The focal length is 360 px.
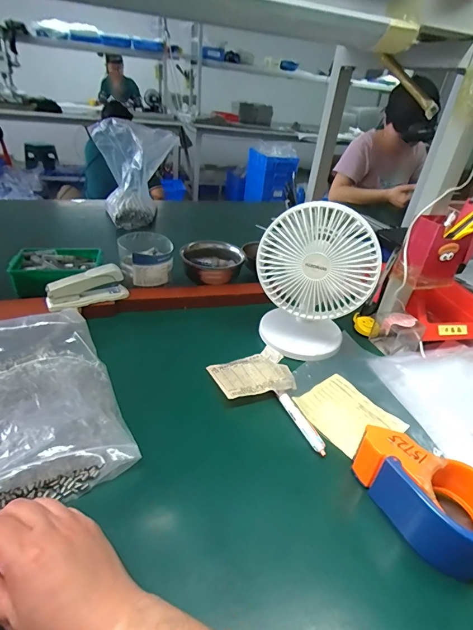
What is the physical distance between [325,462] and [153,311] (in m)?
0.385

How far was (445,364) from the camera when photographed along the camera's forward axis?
0.532m

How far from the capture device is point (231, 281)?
0.721 meters

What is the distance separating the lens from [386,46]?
0.418 m

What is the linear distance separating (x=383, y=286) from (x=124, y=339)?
0.447 meters

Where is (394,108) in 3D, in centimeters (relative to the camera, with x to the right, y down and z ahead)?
(55.1, -72.3, 126.6)

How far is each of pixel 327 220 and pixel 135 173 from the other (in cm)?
65.6

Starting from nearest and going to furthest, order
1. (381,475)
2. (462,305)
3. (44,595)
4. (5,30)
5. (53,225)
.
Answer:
(44,595) < (381,475) < (462,305) < (53,225) < (5,30)

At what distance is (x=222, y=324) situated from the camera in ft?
2.044

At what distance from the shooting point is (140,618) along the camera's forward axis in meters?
0.233

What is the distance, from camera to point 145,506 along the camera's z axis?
0.381 metres

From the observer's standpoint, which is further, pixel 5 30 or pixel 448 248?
pixel 5 30

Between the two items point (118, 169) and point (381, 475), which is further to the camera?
point (118, 169)

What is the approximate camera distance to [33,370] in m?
0.473

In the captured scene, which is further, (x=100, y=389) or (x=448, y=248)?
(x=448, y=248)

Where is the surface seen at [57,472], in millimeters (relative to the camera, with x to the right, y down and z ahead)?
(-174, 153, 353)

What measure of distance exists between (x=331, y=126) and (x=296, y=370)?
533 mm

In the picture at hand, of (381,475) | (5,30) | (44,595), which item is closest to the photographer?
(44,595)

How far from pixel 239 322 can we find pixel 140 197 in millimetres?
577

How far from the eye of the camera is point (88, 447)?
14.48 inches

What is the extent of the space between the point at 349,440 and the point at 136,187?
33.11 inches

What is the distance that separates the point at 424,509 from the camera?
0.327m

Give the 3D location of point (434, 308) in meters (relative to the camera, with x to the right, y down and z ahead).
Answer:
(0.363, -0.012, 0.664)
